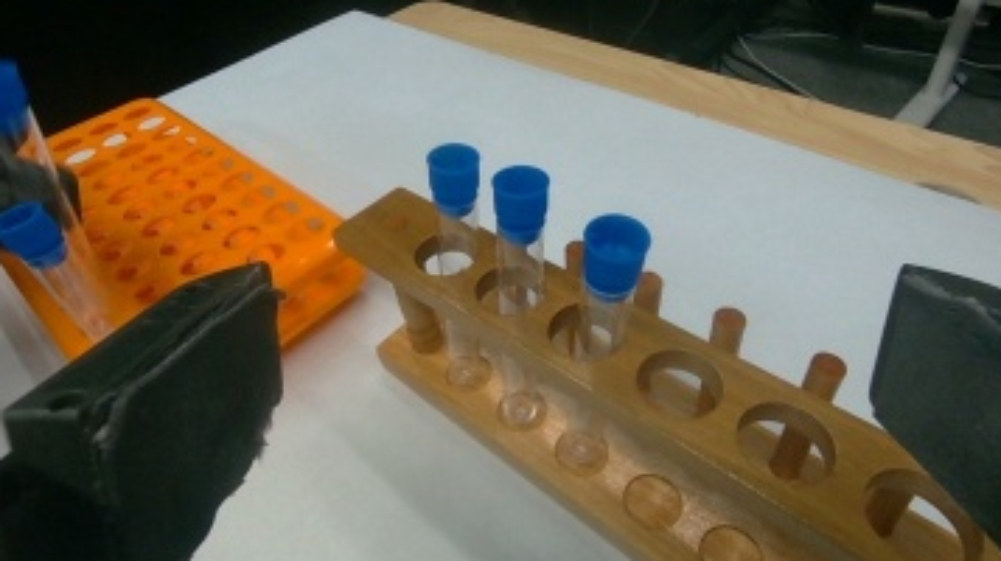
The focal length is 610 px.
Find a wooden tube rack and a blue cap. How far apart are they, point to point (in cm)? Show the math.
Wooden tube rack: at (713, 427), depth ≈ 15.4 cm
Blue cap: at (520, 180), depth ≈ 17.6 cm
Difference across the image ≈ 8.1 cm
Depth difference = 17.6 - 15.4 = 2.2 cm
Total distance = √(difference across the image² + depth difference²) = √(8.1² + 2.2²) = 8.4 cm
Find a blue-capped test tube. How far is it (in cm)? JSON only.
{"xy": [615, 234], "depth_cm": 15.5}
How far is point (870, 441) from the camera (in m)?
0.146
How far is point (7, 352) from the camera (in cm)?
31.9
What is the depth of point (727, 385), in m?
0.162
